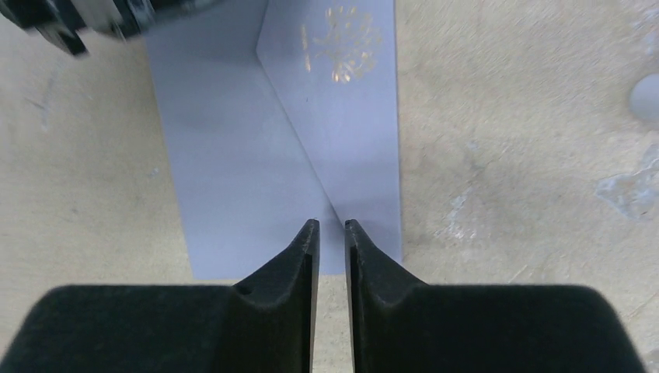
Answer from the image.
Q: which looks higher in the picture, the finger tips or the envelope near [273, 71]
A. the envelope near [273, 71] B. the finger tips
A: A
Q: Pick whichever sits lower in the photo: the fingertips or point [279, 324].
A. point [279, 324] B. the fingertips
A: A
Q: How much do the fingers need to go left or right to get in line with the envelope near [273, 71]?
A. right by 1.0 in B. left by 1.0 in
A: B
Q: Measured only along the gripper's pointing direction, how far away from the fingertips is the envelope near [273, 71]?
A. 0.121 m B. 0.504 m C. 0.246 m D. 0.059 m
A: D
